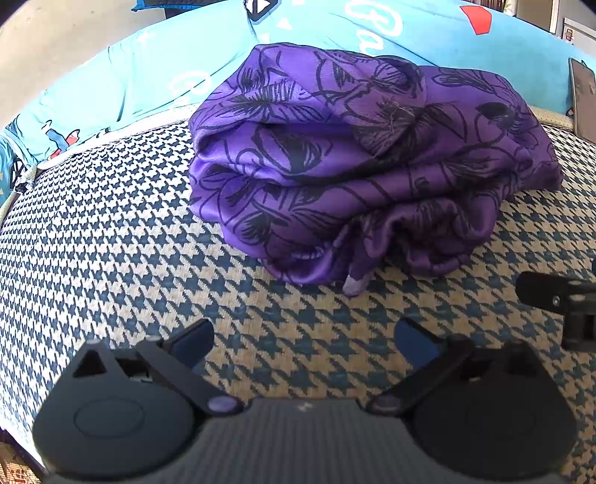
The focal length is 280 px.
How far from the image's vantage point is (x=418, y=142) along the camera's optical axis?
152 mm

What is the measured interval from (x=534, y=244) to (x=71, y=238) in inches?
20.37

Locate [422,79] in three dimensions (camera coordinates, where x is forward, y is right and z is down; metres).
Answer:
(0.139, 0.075, -0.114)

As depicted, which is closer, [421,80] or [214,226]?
[421,80]

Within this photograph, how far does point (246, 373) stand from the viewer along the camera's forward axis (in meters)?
0.168

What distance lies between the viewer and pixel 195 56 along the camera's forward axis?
32.0cm

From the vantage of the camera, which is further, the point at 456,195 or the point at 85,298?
the point at 85,298

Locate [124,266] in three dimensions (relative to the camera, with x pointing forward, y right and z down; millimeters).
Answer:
(230, -175, 9)

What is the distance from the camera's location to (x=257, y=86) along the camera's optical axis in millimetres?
186

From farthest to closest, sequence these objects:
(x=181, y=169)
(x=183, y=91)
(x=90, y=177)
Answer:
(x=183, y=91) → (x=90, y=177) → (x=181, y=169)

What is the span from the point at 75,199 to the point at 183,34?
300mm

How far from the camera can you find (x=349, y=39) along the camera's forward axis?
0.976ft

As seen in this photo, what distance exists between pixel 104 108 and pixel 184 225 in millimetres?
384

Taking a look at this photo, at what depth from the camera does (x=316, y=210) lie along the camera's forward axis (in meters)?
0.158

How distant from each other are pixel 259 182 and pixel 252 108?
51mm

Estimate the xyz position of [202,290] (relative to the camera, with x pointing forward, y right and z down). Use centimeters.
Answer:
(20.9, -8.1, 2.6)

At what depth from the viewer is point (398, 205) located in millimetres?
151

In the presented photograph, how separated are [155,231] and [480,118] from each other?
292 millimetres

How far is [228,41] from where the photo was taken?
30.4 centimetres

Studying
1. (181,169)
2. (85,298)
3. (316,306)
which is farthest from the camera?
(181,169)

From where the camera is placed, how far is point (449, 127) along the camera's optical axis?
0.150 metres

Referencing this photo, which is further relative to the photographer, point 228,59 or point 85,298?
point 228,59

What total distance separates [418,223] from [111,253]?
0.284m
